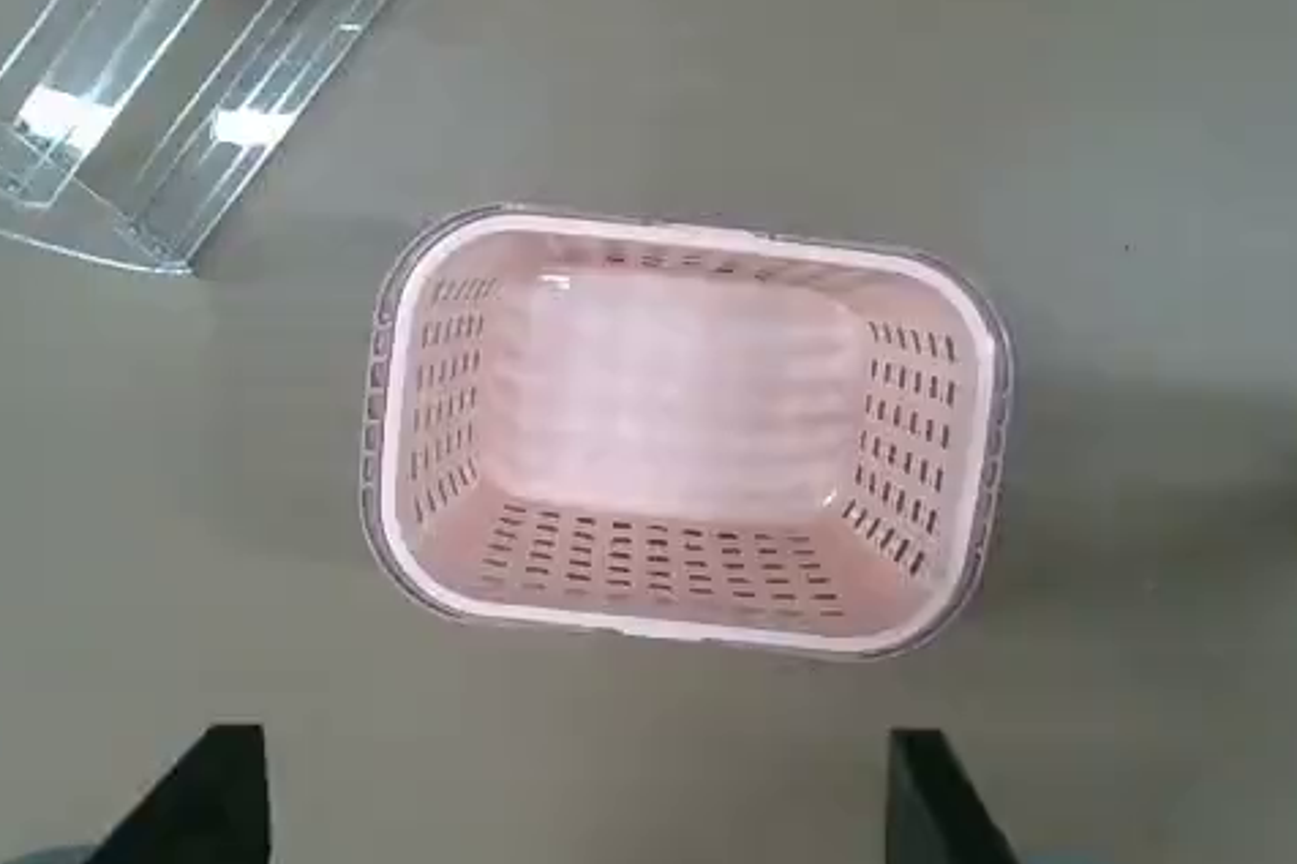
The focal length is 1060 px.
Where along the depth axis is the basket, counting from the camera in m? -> around 0.492 m
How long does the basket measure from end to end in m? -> around 0.300 m
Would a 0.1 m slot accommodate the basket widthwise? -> no
